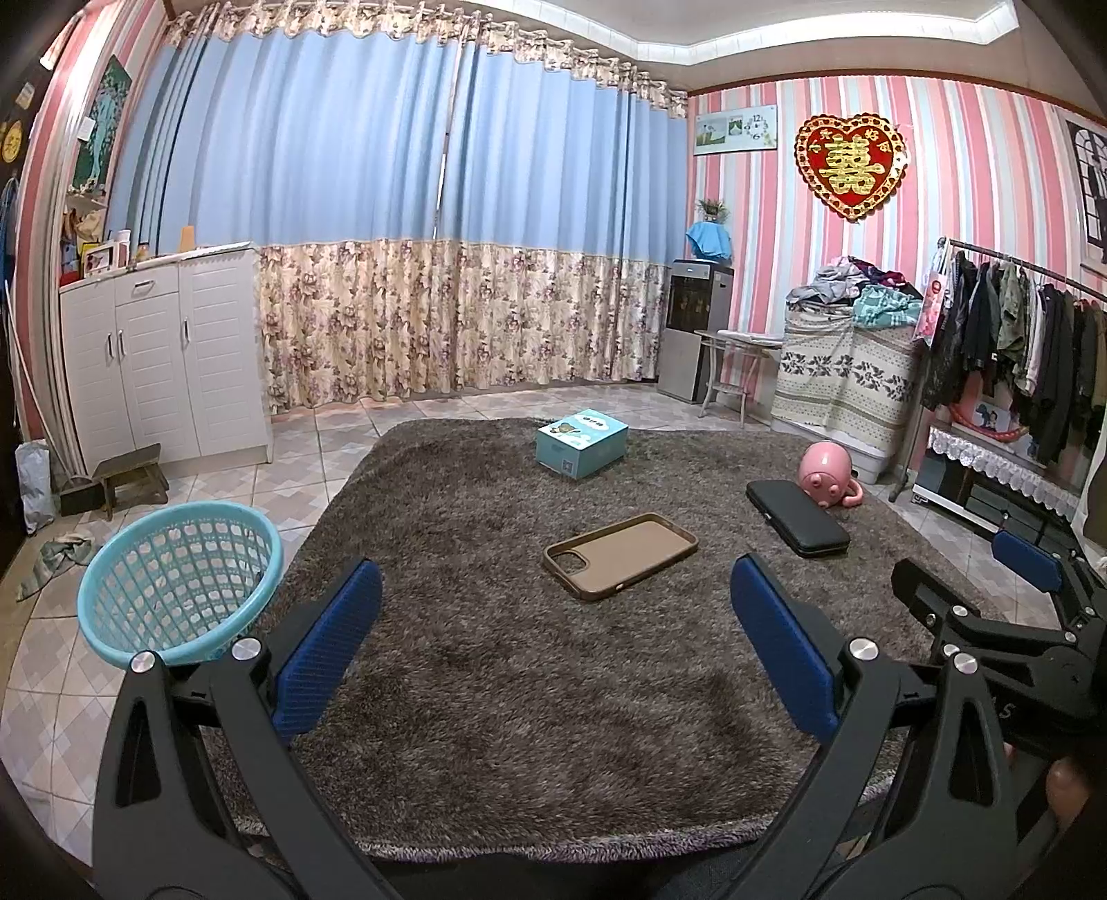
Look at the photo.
Which side edge, left or right, would the toppled pink pig mug leave the frame through if it took the shortest horizontal path out? Format: JSON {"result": "right"}
With x growing to the right, is centre_x minus the blue basket seen at column 205, row 579's x greater than zero? Format: JSON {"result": "yes"}
Which half of the photo could be discarded by mistake without losing the black case seen at column 809, row 529, right or left? Format: JSON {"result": "left"}
If this photo were flipped left-to-right, on which side would the toppled pink pig mug appear, left or right? Format: JSON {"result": "left"}
